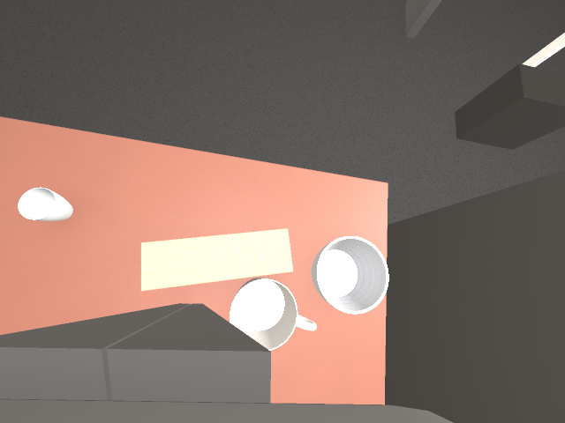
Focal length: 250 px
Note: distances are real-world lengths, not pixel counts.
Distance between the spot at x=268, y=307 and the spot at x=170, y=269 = 0.181 m
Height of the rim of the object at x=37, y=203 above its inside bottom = 0.048 m
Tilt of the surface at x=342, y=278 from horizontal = 0 degrees
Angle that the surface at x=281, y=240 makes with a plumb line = 90 degrees
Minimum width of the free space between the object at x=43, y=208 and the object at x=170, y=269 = 0.155 m
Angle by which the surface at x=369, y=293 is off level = 82 degrees
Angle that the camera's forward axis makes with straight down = 15 degrees
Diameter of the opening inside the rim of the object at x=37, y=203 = 0.045 m
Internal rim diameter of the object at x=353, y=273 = 0.104 m
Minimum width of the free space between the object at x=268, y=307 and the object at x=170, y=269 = 0.005 m
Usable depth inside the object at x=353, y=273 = 0.074 m
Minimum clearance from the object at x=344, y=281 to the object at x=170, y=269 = 0.041 m
